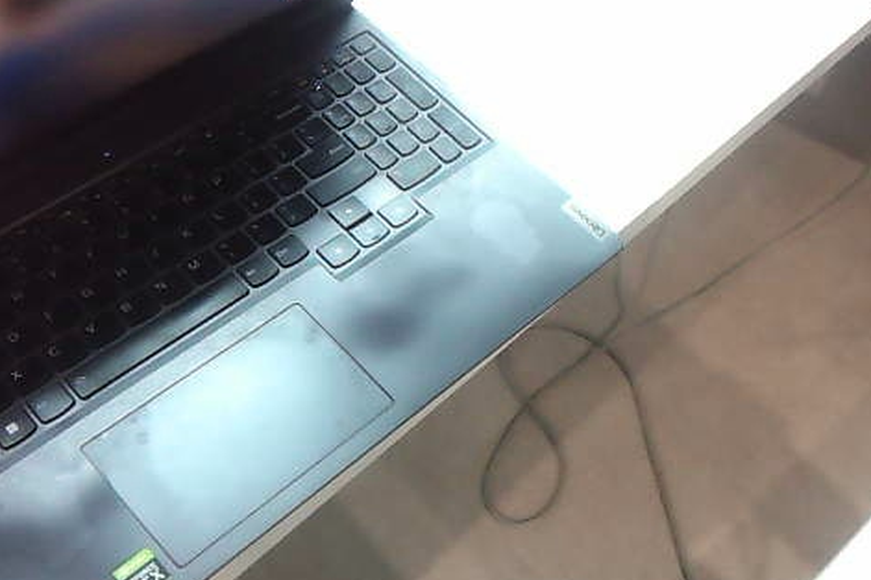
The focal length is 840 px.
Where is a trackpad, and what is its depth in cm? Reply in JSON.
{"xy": [209, 449], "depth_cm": 38.4}
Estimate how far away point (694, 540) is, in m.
1.199
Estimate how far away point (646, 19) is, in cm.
58.1
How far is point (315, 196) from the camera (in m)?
0.452
